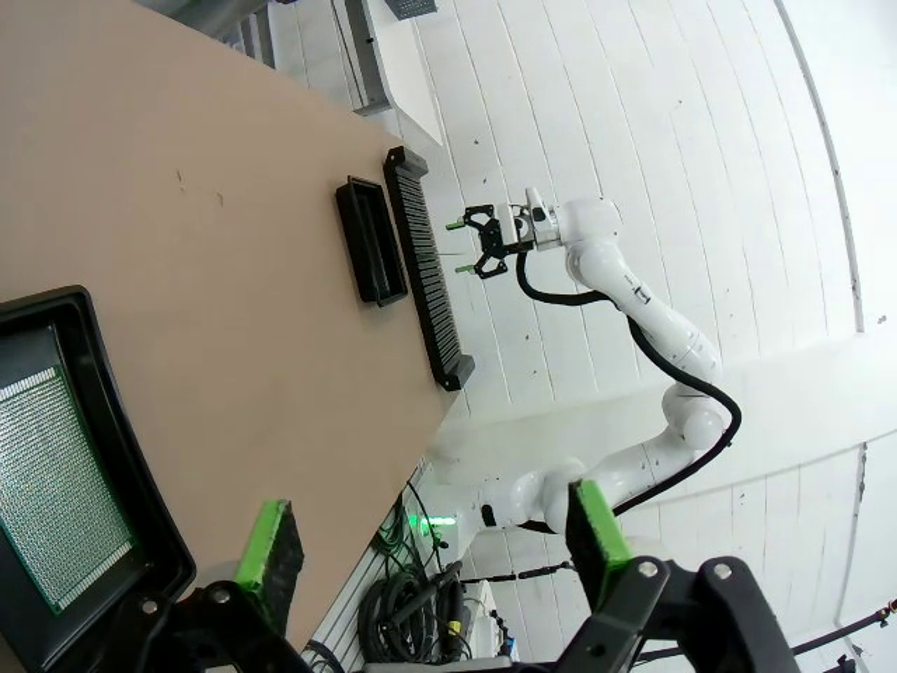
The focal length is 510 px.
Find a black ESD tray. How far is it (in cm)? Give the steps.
Pixel: (379, 290)
Edges: (356, 178), (386, 303)
Apparent size = sqrt((386 - 356)**2 + (303 - 178)**2) = 129 px
Actual size ~ 18.8 cm
Depth = focal length * actual size / apparent size = 510 * 18.8 / 129 = 74.3 cm
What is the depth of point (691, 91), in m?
1.813
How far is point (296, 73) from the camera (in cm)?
212.8
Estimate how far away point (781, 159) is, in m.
1.780
